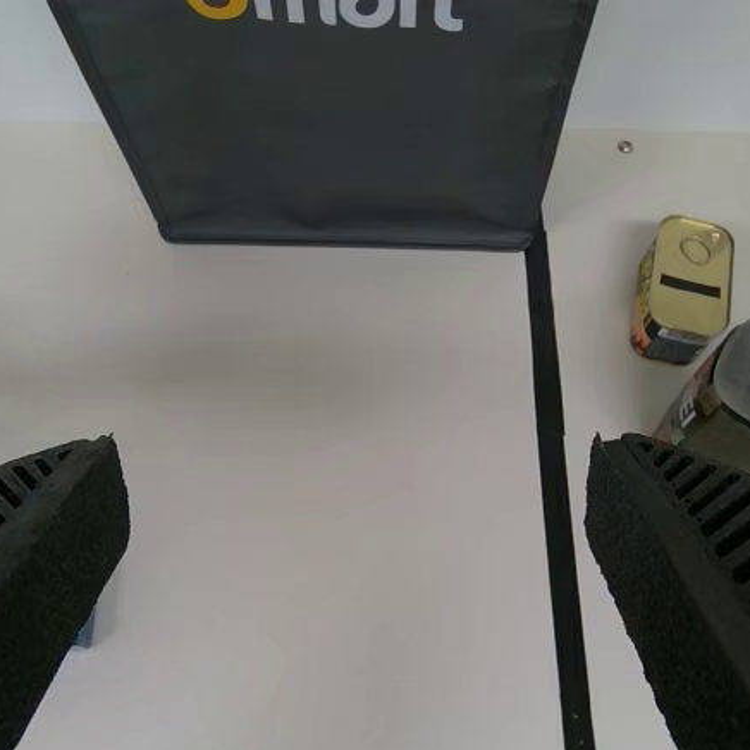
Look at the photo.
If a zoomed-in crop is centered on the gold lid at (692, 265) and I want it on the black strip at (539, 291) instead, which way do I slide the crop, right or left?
left
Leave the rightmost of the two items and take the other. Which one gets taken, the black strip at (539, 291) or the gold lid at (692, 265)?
the black strip
